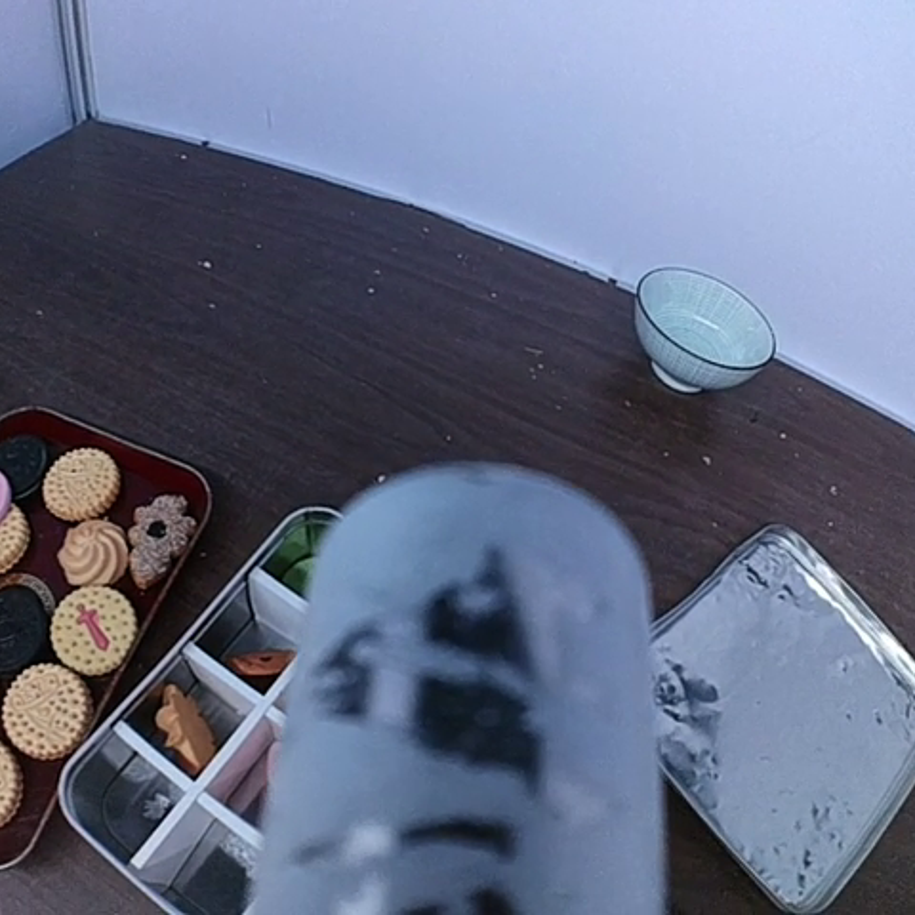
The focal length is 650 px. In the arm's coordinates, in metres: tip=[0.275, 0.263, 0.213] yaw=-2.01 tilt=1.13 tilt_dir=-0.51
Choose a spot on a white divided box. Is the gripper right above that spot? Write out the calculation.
White divided box: at (180, 833)
Spot straight below the gripper: (401, 872)
Error right in the image: about -0.090 m
Error up in the image: about 0.003 m
Image right, in the arm's axes = (cos(yaw), sin(yaw)) = (cos(-2.01), sin(-2.01)) = (-0.425, -0.905)
Image up, in the arm's axes = (-sin(yaw), cos(yaw)) = (0.905, -0.425)
Move = error right * image right + error up * image up = -0.090 * (-0.425, -0.905) + 0.003 * (0.905, -0.425) = (0.041, 0.080) m
Goal = tip + move = (0.275, 0.263) + (0.041, 0.080) = (0.316, 0.343) m
Distance to move = sqrt(0.041^2 + 0.080^2) = 0.090 m
Lined up (within 0.02 m)? 0.090 >= 0.02, so no
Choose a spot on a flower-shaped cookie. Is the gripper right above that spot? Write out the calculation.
Flower-shaped cookie: at (164, 528)
Spot straight below the gripper: (401, 872)
Error right in the image: about -0.136 m
Error up in the image: about 0.159 m
Image right, in the arm's axes = (cos(yaw), sin(yaw)) = (cos(-2.01), sin(-2.01)) = (-0.425, -0.905)
Image up, in the arm's axes = (-sin(yaw), cos(yaw)) = (0.905, -0.425)
Move = error right * image right + error up * image up = -0.136 * (-0.425, -0.905) + 0.159 * (0.905, -0.425) = (0.202, 0.056) m
Goal = tip + move = (0.275, 0.263) + (0.202, 0.056) = (0.477, 0.319) m
Distance to move = sqrt(0.202^2 + 0.056^2) = 0.210 m
Lined up (within 0.02 m)? 0.210 >= 0.02, so no
